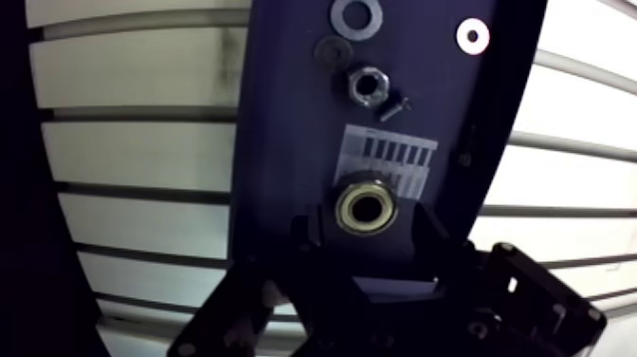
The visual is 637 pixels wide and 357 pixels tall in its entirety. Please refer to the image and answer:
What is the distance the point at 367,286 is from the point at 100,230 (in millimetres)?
177

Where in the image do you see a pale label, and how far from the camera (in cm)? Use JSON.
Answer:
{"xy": [389, 157], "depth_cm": 18.5}

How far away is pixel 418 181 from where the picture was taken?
191mm

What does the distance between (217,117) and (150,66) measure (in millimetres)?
45

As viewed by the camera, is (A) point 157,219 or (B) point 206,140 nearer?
(B) point 206,140

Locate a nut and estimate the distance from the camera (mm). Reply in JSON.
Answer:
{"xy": [367, 86], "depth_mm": 162}

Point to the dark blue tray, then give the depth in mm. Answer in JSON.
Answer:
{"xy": [283, 142], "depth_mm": 182}

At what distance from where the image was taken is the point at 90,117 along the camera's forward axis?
0.184m

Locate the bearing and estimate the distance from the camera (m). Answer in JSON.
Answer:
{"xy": [367, 209], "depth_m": 0.192}

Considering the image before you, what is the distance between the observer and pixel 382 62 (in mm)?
162

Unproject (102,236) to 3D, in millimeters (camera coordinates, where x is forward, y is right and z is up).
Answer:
(220, -138, -37)

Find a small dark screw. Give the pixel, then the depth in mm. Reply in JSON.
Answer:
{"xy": [393, 107], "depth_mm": 166}

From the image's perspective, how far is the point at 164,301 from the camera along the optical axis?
0.247 metres

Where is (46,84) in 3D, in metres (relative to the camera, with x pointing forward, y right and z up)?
(0.168, -0.151, 0.057)

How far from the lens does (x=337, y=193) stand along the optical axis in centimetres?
18.9

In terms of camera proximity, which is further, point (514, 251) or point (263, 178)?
point (263, 178)

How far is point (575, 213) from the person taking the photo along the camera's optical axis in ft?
0.713

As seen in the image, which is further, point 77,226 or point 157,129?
point 77,226

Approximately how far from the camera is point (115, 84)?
0.171 meters

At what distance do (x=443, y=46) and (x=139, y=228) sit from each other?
8.09 inches

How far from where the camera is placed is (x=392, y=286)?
19.9 centimetres

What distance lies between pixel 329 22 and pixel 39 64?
166 millimetres
